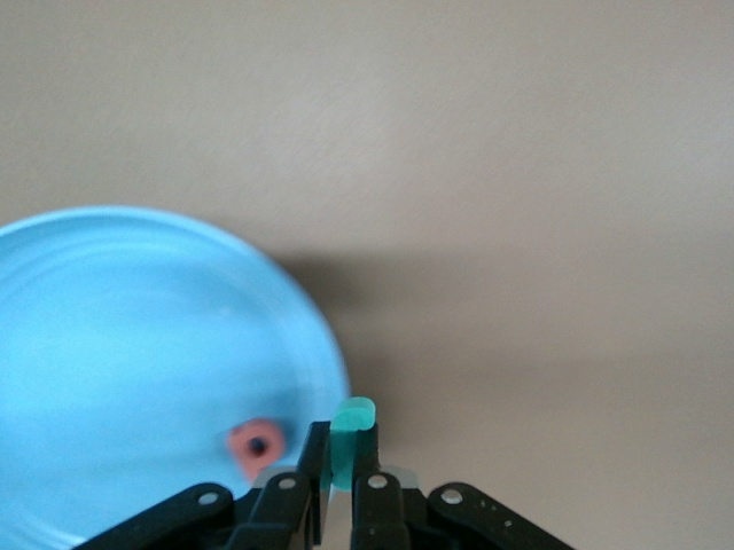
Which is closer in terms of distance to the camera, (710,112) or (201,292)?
(201,292)

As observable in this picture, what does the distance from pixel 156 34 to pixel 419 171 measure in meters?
0.135

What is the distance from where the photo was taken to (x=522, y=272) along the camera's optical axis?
0.244 m

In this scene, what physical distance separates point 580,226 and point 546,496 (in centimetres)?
16.5

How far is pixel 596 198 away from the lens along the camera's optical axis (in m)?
0.244

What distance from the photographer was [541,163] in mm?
235

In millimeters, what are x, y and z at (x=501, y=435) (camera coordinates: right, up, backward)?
(77, -91, -259)

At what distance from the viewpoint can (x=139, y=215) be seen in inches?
7.35

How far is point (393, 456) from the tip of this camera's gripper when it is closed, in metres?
0.096

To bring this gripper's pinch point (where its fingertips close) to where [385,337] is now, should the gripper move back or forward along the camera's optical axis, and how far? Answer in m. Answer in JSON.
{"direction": "forward", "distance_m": 0.073}

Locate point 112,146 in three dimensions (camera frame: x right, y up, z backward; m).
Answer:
(-0.118, 0.061, -0.202)

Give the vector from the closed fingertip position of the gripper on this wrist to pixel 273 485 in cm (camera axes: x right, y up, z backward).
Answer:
(-1.5, 0.8, 4.7)

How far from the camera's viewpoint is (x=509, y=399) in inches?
10.06

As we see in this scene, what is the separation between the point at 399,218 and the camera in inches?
8.99

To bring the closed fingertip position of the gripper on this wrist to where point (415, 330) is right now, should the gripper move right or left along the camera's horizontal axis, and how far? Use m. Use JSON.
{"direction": "right", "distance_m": 0.035}

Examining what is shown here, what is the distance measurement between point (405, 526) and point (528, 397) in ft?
0.607

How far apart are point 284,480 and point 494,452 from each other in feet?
0.583

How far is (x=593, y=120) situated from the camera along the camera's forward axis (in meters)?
0.236

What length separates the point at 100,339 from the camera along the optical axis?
0.209 meters

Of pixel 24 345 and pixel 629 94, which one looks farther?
pixel 629 94

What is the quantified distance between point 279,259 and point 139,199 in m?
0.070

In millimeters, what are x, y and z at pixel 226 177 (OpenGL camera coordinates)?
(-69, 49, -212)

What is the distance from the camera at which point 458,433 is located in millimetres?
254

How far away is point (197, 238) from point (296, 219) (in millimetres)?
48
